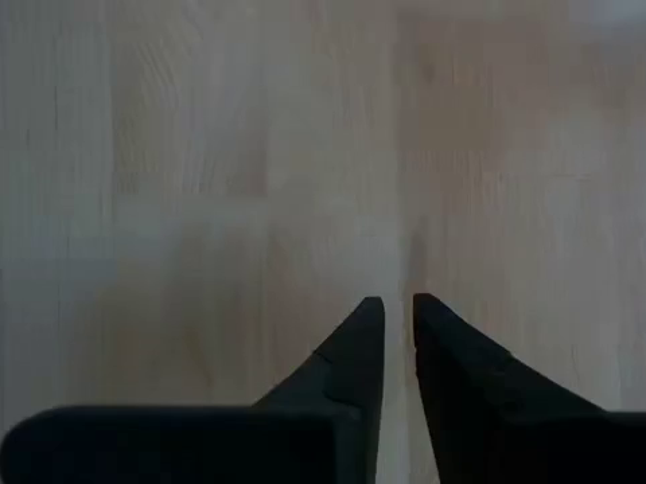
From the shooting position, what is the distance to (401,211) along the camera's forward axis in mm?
142

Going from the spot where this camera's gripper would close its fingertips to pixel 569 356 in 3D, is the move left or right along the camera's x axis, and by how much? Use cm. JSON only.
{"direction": "right", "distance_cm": 6.8}

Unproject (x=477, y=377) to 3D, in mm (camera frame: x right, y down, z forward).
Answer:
(24, 21, 65)

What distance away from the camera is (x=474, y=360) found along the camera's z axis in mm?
70

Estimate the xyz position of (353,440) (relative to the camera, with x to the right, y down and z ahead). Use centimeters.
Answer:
(0.3, 2.2, 4.8)

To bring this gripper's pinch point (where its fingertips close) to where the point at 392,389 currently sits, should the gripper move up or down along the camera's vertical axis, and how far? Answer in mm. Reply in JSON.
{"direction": "down", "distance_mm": 28}

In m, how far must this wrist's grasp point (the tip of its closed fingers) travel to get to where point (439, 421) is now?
0.03

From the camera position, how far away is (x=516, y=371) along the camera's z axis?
0.218ft

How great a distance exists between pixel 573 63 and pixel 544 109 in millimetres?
24

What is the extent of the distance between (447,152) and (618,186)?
0.229 feet

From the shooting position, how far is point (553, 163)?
0.15 m

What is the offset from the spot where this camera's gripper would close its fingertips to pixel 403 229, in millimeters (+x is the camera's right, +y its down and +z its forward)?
(7, -23, 33)

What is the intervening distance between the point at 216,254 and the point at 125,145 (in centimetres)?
4.0

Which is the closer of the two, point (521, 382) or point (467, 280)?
point (521, 382)

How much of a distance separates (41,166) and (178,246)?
0.138 ft

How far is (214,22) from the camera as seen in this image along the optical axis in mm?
137

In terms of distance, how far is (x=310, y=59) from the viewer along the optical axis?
141 millimetres

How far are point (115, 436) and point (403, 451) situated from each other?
120mm

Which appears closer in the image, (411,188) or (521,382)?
(521,382)

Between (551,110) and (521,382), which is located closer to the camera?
(521,382)

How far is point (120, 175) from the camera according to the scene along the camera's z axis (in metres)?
0.13

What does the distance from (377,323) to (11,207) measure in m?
0.10

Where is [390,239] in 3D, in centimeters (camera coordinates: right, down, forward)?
(2.2, -0.1, 14.0)

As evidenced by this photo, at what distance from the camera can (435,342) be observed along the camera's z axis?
0.274ft

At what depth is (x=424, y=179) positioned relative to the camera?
5.66 inches
